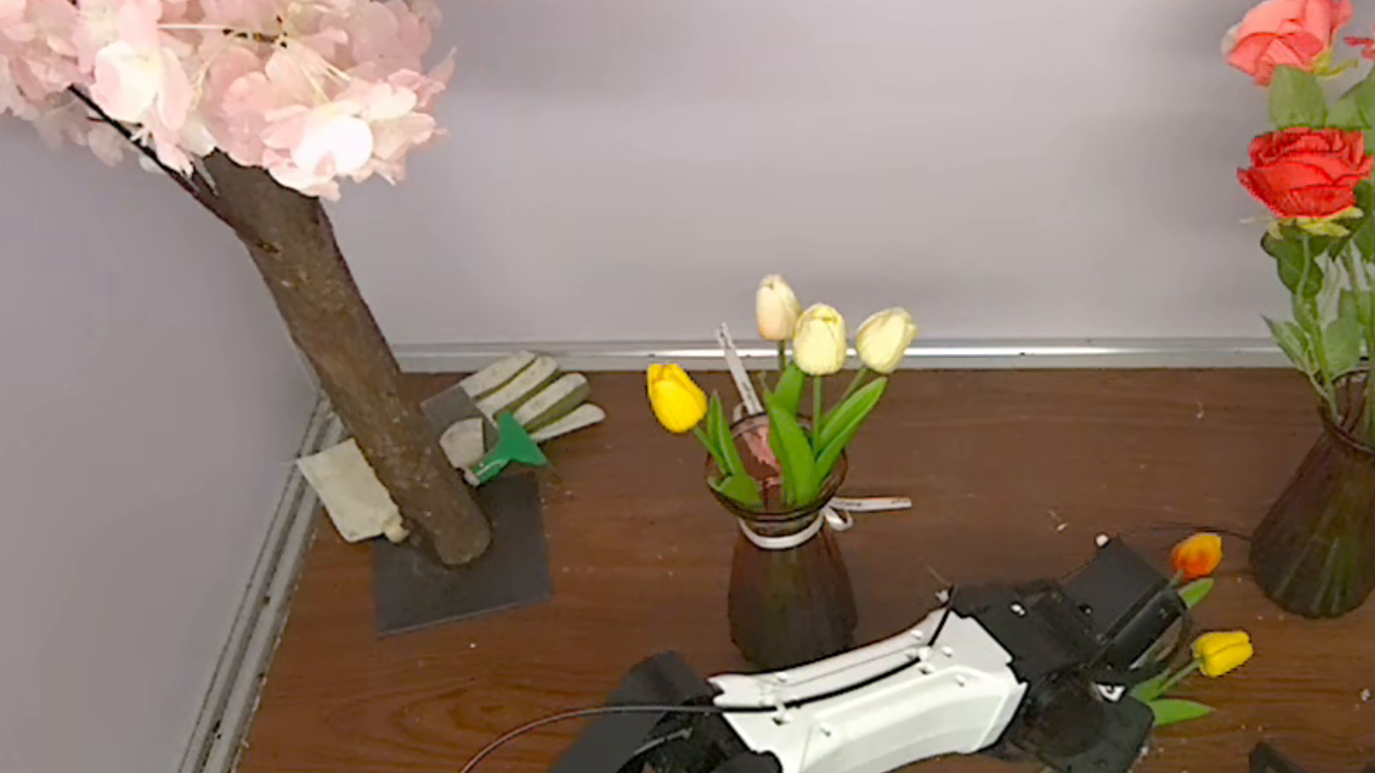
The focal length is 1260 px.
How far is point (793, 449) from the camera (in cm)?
85.8
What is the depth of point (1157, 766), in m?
0.96
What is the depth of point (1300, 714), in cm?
98.8
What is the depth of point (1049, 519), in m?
1.11
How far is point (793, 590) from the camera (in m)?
0.93
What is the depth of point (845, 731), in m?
0.58
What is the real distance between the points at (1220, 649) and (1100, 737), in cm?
21.2
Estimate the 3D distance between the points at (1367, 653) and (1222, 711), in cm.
13.9
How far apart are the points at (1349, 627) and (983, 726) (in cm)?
49.9
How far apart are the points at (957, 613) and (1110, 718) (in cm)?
21.5
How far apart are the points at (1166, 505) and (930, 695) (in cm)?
55.0
